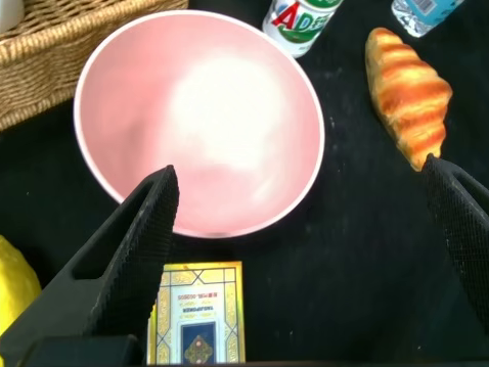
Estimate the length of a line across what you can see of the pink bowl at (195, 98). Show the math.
True span: about 14.8 cm
Opposite edges: (86, 62), (313, 181)
Span in pixels = sqrt((313 - 86)^2 + (181 - 62)^2) = 256 px
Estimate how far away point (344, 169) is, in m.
0.30
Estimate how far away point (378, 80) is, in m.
0.33
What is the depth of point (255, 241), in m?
0.26
